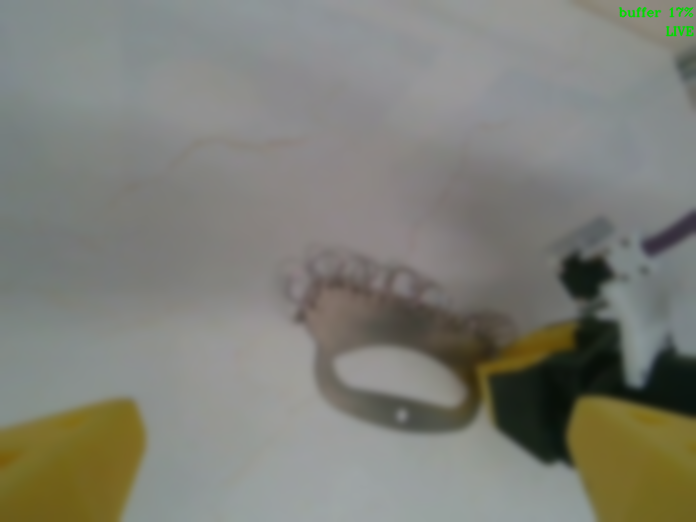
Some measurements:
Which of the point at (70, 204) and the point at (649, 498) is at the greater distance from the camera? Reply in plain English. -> the point at (70, 204)
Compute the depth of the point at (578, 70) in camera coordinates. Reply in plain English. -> It's 50.3 centimeters away.
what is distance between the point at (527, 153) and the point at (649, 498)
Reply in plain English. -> Estimated: 38.5 centimeters.
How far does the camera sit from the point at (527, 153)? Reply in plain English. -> 40.7 centimeters from the camera.
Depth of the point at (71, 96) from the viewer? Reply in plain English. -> It's about 23.2 centimeters away.
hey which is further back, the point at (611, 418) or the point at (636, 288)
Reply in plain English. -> the point at (636, 288)
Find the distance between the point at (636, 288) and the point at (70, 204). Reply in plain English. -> About 28.3 centimeters.
